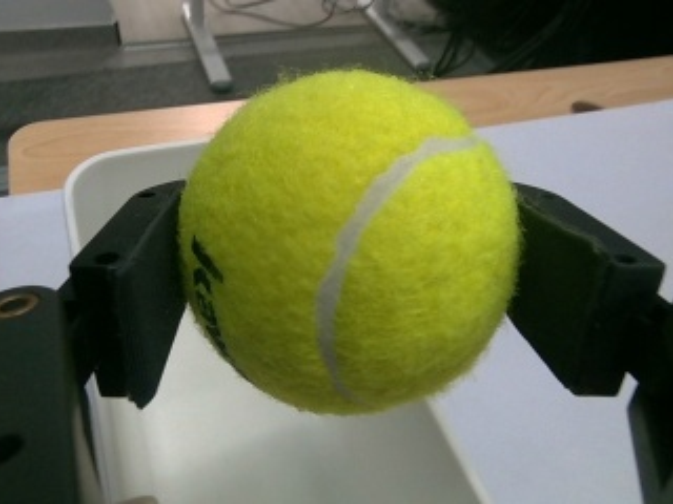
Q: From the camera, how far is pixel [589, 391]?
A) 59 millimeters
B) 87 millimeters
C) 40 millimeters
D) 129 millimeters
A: B
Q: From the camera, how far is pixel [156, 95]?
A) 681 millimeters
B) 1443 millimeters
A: B
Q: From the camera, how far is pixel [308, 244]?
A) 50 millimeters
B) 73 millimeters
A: B
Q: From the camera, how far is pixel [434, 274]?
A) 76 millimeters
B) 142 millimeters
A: A
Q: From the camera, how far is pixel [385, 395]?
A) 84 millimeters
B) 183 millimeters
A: A
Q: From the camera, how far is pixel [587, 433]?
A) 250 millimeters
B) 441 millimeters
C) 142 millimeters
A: A
